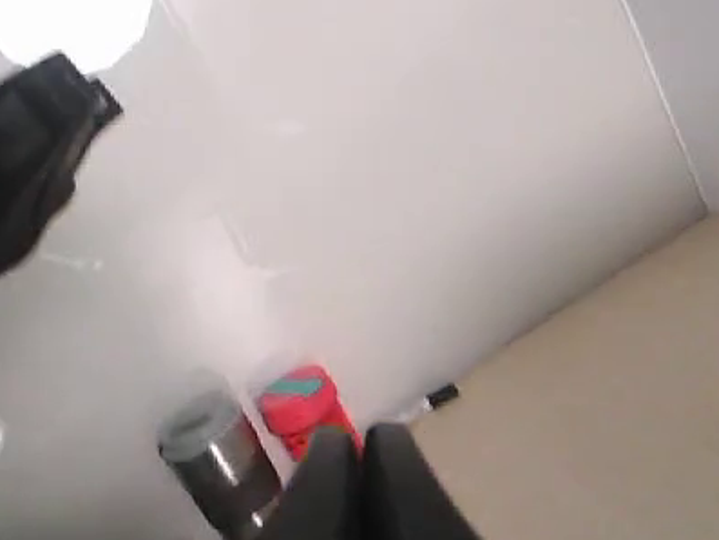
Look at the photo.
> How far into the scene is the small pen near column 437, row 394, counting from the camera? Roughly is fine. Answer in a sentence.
Seen from the camera, the small pen near column 437, row 394 lies at a depth of 106 centimetres.
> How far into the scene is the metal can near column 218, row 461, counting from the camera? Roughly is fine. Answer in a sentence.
Seen from the camera, the metal can near column 218, row 461 lies at a depth of 91 centimetres.
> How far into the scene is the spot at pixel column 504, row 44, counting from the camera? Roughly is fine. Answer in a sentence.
Seen from the camera, the spot at pixel column 504, row 44 lies at a depth of 101 centimetres.
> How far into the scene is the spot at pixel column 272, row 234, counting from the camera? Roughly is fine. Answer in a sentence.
Seen from the camera, the spot at pixel column 272, row 234 lies at a depth of 97 centimetres.
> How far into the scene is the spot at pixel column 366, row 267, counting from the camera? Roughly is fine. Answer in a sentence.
Seen from the camera, the spot at pixel column 366, row 267 lies at a depth of 102 centimetres.
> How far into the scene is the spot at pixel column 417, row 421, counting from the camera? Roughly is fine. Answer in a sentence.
Seen from the camera, the spot at pixel column 417, row 421 lies at a depth of 103 centimetres.
